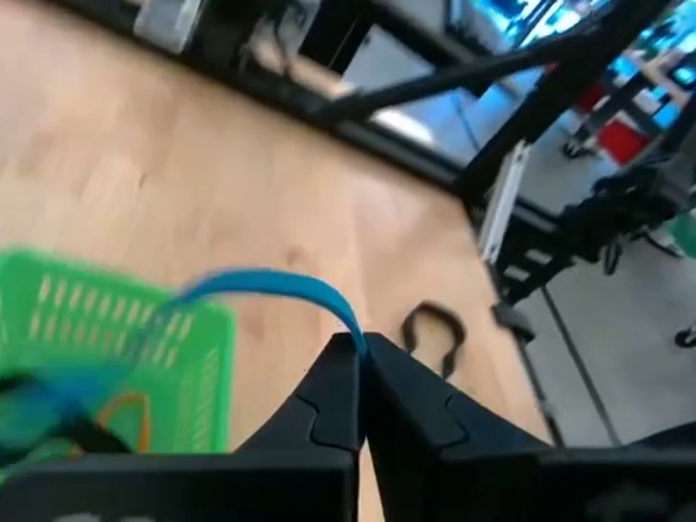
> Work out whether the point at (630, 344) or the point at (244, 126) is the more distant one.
point at (630, 344)
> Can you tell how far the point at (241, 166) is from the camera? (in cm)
42.9
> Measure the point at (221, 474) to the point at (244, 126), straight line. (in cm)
47.6
